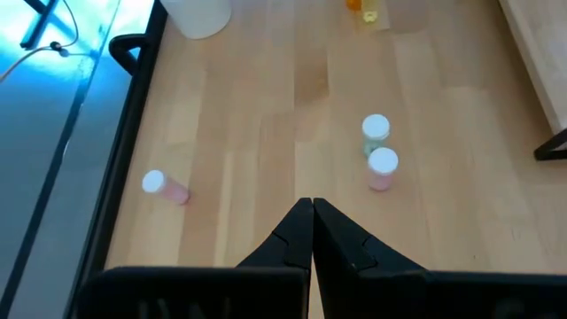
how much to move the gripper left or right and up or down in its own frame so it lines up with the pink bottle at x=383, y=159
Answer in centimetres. 8.1 to the right, 3.4 down
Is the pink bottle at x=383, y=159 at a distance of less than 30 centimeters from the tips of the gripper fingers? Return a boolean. True
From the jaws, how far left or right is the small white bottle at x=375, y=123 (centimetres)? 7.8 to the right
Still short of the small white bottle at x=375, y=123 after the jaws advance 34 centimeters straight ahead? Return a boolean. False
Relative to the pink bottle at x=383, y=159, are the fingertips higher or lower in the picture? Lower
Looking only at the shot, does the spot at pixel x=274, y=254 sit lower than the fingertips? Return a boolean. True
